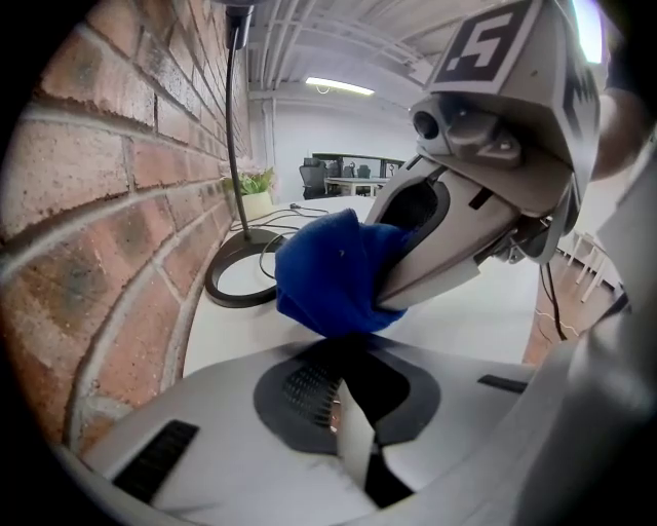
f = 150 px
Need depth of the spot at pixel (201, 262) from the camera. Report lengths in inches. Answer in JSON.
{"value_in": 7.5}
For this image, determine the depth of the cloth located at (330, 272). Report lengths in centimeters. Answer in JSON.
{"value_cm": 9.5}
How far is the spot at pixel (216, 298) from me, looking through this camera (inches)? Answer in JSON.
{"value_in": 5.6}
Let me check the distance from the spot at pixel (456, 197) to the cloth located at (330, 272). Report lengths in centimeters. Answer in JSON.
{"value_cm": 9.2}
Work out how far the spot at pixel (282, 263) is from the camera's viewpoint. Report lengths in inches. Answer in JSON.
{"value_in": 3.8}
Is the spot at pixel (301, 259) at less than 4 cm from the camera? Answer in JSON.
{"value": false}
